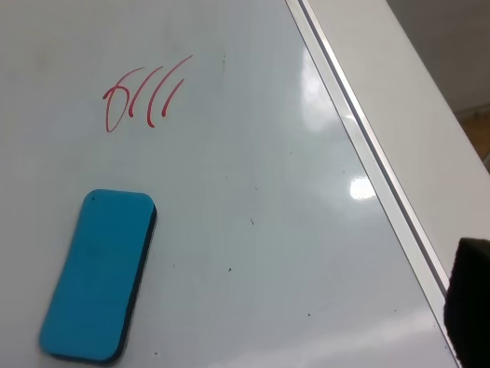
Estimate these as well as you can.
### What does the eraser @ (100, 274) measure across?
about 5 centimetres

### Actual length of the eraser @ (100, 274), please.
about 12 centimetres

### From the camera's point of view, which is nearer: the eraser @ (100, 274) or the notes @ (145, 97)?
the eraser

